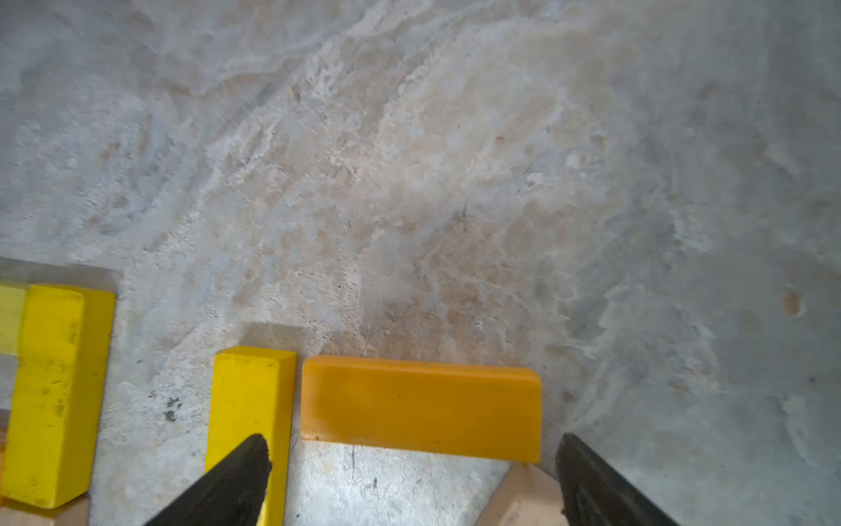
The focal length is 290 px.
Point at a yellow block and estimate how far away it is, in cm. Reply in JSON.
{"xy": [436, 408], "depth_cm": 11.2}
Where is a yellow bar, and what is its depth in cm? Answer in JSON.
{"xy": [252, 393], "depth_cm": 12.0}
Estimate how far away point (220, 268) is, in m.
0.142
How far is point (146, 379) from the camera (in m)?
0.144
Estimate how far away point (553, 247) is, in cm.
12.5
